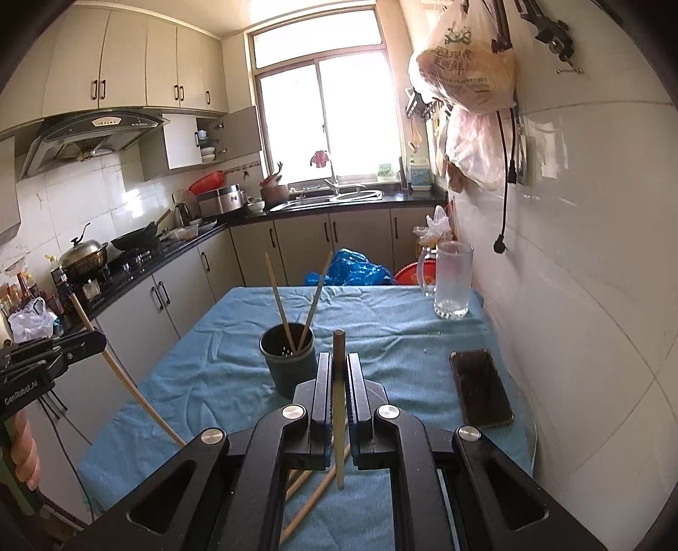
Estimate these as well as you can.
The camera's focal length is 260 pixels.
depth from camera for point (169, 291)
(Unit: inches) ~45.9 in
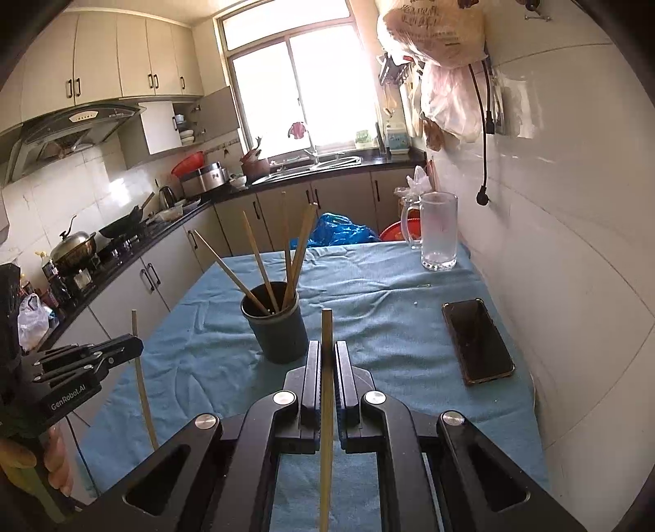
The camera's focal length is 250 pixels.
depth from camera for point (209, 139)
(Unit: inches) ~71.2 in
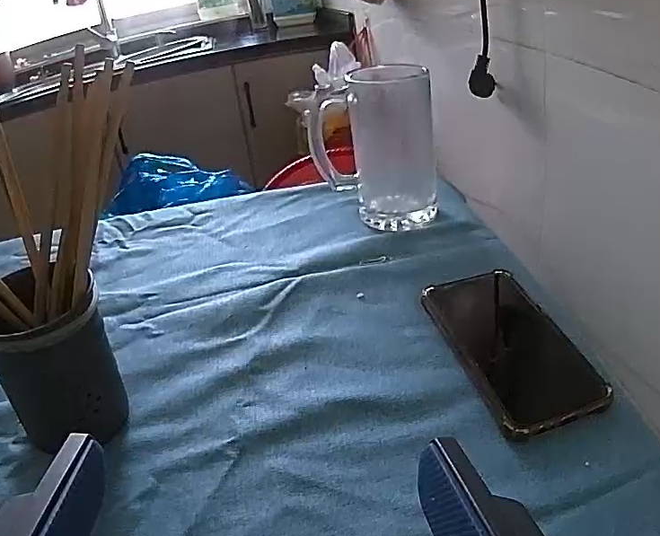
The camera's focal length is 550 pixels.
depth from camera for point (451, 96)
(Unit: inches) ~34.4 in
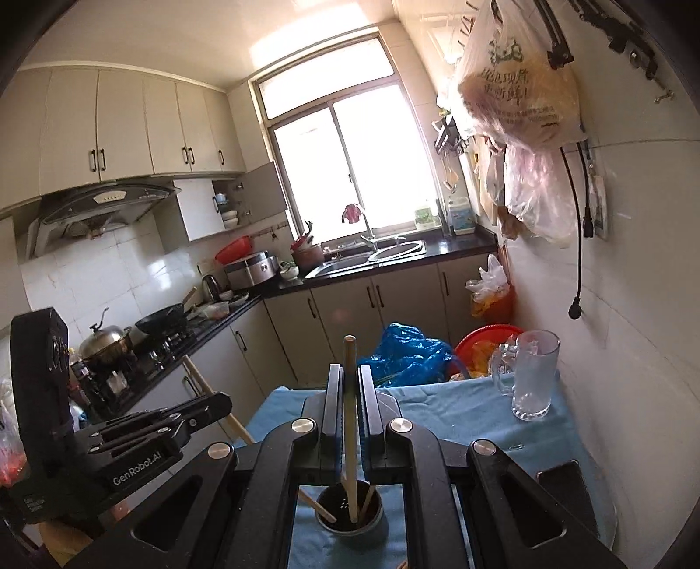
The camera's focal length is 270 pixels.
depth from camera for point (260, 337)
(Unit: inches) ~63.7 in
